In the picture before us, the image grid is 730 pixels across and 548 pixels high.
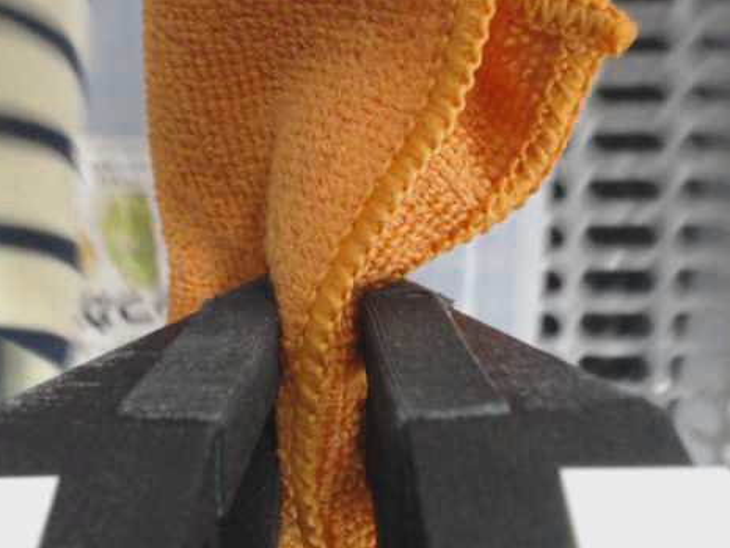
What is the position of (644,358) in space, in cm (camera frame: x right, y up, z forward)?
(8.8, -2.7, 31.5)

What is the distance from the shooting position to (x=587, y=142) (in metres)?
0.296

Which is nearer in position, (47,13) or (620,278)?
(47,13)

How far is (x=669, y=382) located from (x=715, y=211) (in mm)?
57

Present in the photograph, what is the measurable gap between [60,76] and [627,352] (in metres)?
0.198

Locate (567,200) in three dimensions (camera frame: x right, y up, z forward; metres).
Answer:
(0.061, 0.022, 0.300)

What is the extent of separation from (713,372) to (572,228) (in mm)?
61

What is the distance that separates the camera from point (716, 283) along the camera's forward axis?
0.300 metres

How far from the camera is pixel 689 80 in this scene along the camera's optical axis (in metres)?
0.287

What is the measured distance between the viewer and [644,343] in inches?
12.37

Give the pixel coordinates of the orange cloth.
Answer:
(366, 107)

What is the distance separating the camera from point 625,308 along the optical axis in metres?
0.312

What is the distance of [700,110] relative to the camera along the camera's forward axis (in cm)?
28.8

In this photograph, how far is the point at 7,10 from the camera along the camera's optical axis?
182 mm

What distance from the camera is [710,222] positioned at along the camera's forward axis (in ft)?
0.975

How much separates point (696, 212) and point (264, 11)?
0.197 meters
